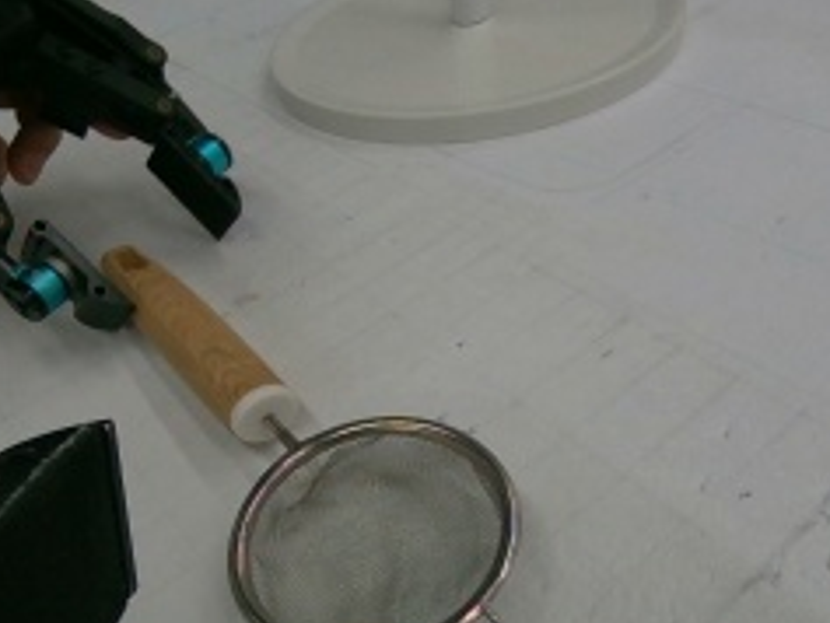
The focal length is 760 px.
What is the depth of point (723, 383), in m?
0.209
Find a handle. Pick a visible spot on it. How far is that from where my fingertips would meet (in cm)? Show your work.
Where the fingertips would meet: pixel (465, 460), depth: about 11.2 cm
Handle: pixel (218, 365), depth: about 21.9 cm
Ahead = object depth - fingertip depth = 21.9 - 11.2 = 10.7 cm
Right of the fingertips: about -6.2 cm
Down from the fingertips: about -2.1 cm
Straight-line distance = sqrt(ahead^2 + right^2 + down^2) = sqrt(10.7^2 + (-6.2)^2 + (-2.1)^2) = 12.5 cm
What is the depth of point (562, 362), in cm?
22.5
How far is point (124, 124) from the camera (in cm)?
27.4
